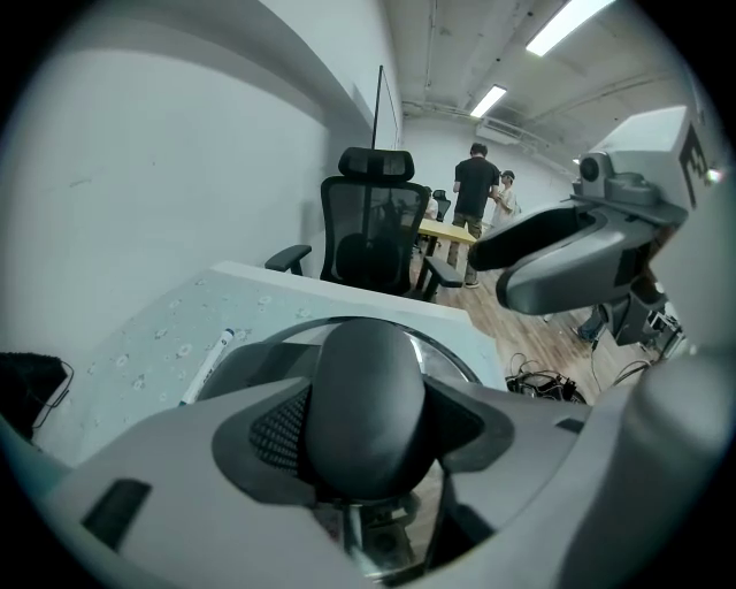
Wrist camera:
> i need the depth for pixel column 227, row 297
Close to 26.4 cm.
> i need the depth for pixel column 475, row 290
Close to 206.1 cm.
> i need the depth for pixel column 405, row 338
Close to 11.8 cm.
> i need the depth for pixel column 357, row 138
Close to 125.6 cm.
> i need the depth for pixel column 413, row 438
Close to 7.4 cm.
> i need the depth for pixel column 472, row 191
Close to 166.7 cm.
